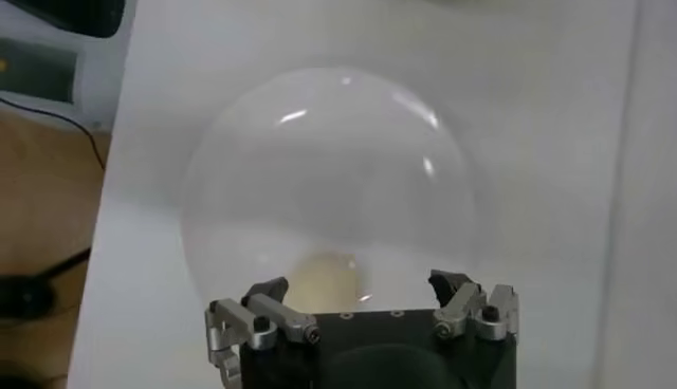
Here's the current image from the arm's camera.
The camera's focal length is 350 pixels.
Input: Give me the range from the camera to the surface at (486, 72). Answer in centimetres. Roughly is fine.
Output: 43 centimetres.
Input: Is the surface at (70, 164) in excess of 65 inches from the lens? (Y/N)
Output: N.
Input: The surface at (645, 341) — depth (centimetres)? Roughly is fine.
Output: 45 centimetres.
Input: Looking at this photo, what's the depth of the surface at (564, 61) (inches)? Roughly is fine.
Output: 18 inches.
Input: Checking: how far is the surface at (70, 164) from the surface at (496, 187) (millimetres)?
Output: 1180 millimetres.
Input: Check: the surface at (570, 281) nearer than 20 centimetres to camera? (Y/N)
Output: N.
